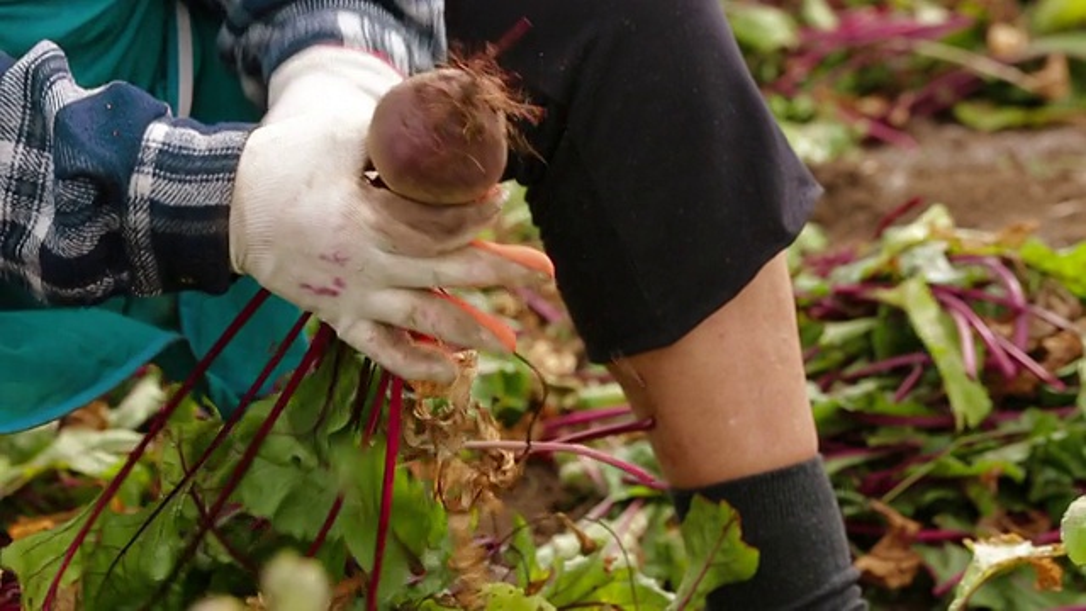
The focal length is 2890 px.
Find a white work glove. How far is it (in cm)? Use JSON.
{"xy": [363, 226], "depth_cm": 152.0}
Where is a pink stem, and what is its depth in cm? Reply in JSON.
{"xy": [574, 450], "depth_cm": 177.9}
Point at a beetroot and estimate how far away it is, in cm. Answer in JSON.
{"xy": [445, 133], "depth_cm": 145.8}
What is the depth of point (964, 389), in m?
2.186
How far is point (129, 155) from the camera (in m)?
1.574
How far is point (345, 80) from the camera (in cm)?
162.5
